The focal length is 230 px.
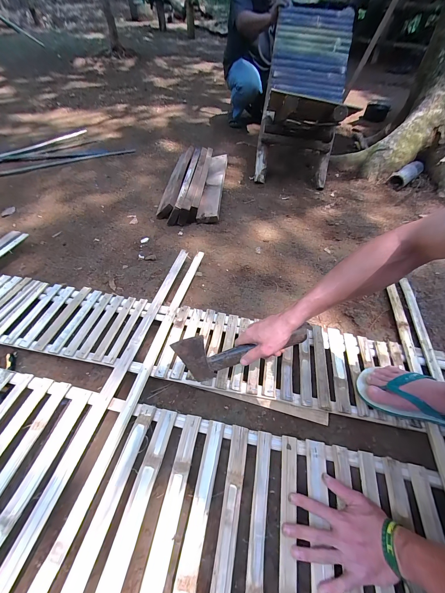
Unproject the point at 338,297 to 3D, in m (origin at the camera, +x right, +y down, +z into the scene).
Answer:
(0.204, 0.002, 0.412)

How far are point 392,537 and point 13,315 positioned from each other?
98.5 centimetres

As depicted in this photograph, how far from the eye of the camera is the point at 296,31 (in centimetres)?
119.4

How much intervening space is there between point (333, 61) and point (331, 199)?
0.66 metres

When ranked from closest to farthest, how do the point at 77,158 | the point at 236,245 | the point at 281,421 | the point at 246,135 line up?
the point at 281,421 < the point at 236,245 < the point at 77,158 < the point at 246,135

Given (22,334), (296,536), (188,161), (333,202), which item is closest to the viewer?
(296,536)

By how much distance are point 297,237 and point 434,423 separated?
744mm

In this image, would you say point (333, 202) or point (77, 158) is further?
point (77, 158)

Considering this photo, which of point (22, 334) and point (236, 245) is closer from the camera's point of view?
point (22, 334)

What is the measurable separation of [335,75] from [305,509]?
68.78 inches

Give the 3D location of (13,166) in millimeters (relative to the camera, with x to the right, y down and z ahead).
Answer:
(-1329, -827, 1494)

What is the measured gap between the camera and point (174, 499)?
16.85 inches

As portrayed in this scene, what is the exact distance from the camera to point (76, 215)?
3.626 ft

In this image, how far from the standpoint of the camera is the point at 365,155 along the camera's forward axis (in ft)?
4.57

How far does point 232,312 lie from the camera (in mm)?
739

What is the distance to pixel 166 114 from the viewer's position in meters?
2.21

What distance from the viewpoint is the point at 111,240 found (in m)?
0.99

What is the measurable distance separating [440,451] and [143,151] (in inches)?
80.22

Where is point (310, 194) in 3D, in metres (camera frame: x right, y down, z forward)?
(0.477, -0.554, 1.277)

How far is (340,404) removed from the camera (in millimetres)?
526

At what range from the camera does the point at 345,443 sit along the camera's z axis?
19.93 inches

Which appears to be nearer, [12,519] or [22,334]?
[12,519]

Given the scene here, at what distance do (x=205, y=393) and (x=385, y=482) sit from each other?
39.4 centimetres
